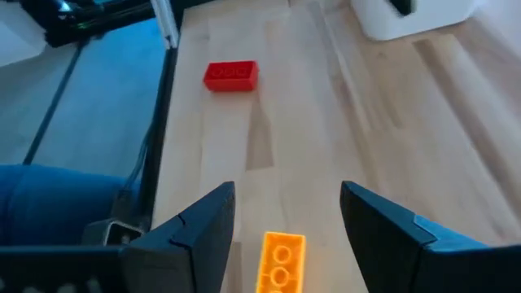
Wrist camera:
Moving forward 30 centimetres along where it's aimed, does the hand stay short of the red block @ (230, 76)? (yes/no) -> no
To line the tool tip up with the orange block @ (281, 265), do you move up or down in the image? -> down
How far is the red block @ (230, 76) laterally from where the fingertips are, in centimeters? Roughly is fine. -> left by 5
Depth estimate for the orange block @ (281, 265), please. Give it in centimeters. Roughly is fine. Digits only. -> 20
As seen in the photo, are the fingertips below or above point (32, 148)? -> below
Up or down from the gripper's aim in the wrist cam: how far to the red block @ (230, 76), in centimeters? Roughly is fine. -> up by 2
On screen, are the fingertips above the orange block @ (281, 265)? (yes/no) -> yes
